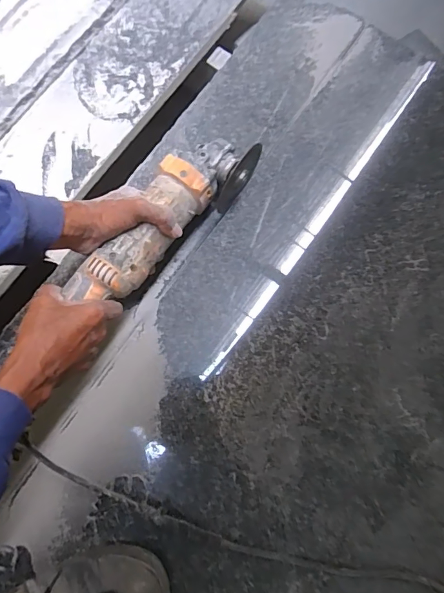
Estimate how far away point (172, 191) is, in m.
0.494
